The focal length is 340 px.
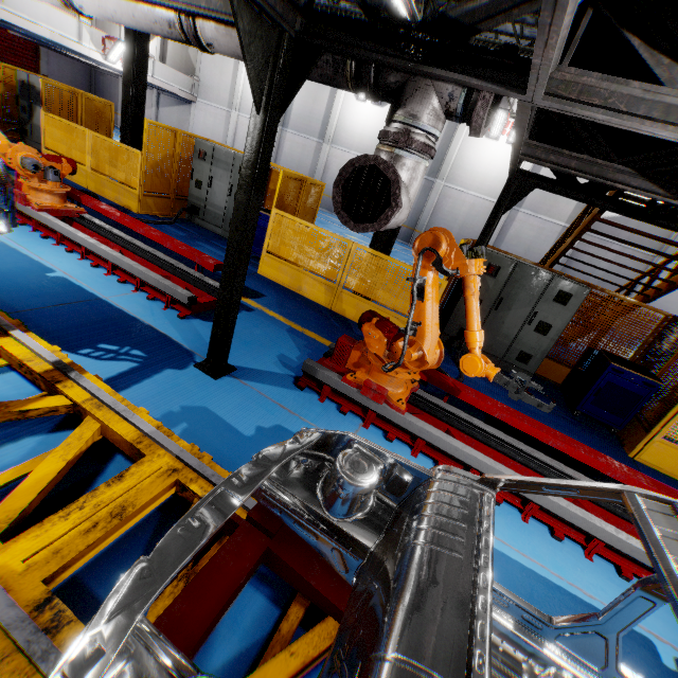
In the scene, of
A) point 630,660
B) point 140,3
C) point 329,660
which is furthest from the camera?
point 140,3

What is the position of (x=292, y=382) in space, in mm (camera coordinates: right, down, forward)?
(-610, 582, 4484)

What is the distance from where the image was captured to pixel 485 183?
1945 centimetres

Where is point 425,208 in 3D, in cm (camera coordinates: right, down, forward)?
(532, -807, 2091)

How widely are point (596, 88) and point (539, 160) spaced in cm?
202

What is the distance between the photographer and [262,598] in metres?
2.24

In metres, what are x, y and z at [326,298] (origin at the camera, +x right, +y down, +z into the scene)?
(-0.26, -0.88, 7.31)

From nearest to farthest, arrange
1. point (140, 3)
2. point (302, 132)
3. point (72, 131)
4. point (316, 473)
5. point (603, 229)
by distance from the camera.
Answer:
point (316, 473) < point (140, 3) < point (72, 131) < point (603, 229) < point (302, 132)

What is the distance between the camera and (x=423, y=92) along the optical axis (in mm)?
2660

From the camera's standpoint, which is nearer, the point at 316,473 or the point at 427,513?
the point at 427,513

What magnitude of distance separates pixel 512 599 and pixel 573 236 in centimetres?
745

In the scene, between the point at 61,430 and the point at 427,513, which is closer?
the point at 427,513

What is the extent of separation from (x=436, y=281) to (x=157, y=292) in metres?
4.22

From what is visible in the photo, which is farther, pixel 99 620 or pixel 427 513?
pixel 427 513

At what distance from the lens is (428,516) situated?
5.47 ft

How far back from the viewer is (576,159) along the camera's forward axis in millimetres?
3857

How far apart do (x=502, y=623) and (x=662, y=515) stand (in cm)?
135

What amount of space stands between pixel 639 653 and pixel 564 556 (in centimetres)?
76

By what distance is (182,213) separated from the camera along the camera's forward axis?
1016 centimetres

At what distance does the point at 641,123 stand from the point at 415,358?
248 cm

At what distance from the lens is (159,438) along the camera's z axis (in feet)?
9.04

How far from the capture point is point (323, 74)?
303 cm

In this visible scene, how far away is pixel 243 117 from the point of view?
2455 cm
